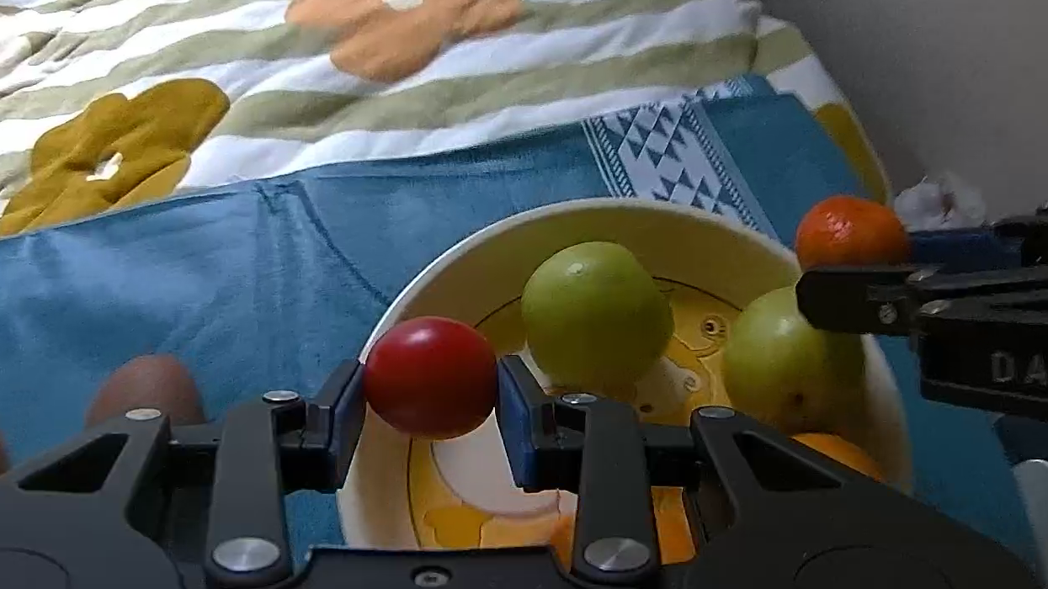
4 centimeters of clearance, enough for the small red tomato at (431,379)? Format: JSON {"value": true}
How distant is the small red tomato at (431,379) from the orange at (843,230) in centimetres? A rough figure will do. Format: JSON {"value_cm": 12}
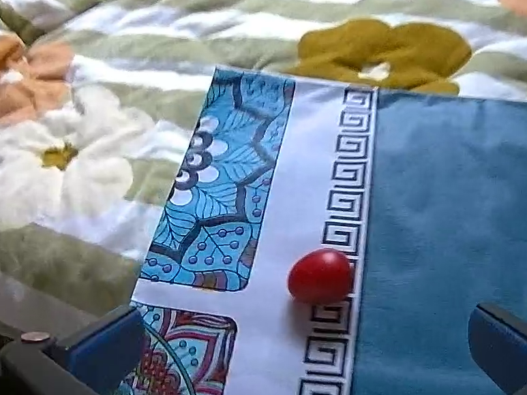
1 centimeter of clearance, enough for the small red egg-shaped tomato at (321,280)? Format: JSON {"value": false}
How distant is the blue patterned cloth at (495,199) from the small red egg-shaped tomato at (321,280) in centimetres? A rough figure will do. Format: JSON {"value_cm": 13}
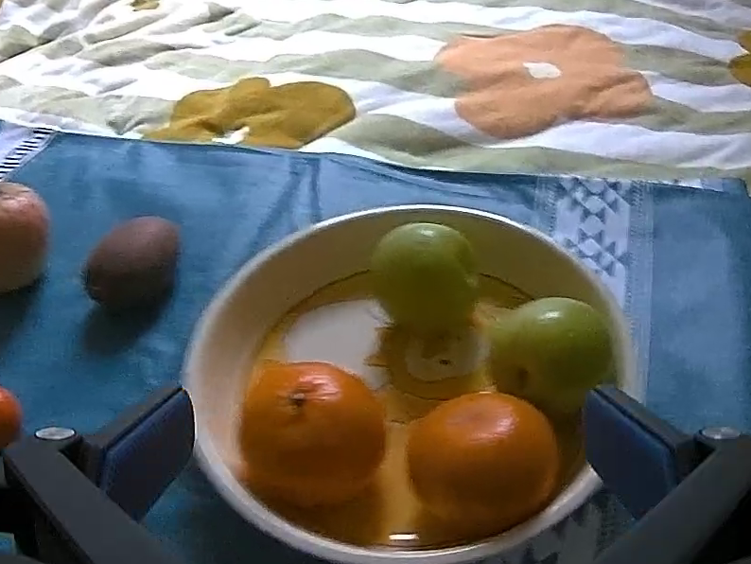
10 centimeters of clearance, enough for the orange at (313,425)? Format: JSON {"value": true}
How distant is the kiwi at (129,272) from the orange at (313,425) in centimetres? A rough figure will do. Format: JSON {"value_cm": 16}
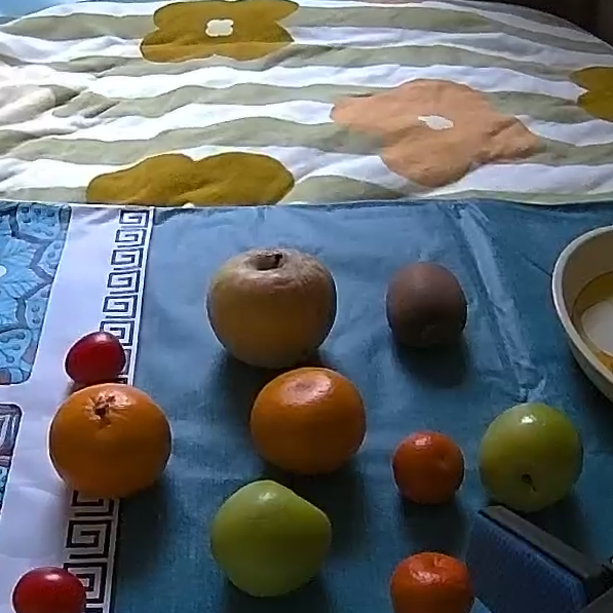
10 centimeters of clearance, enough for the mandarin at (110,435)? Format: JSON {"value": true}
How distant is the bowl at (595,255) from the cherry tomato at (47,598) in centimetres? A rough figure will do. Format: JSON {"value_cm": 40}
